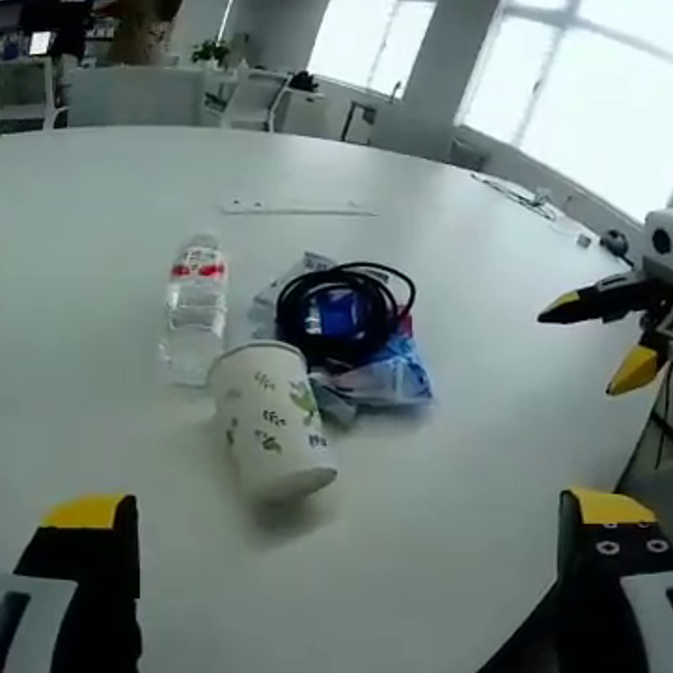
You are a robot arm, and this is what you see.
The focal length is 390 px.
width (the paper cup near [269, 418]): 55 mm
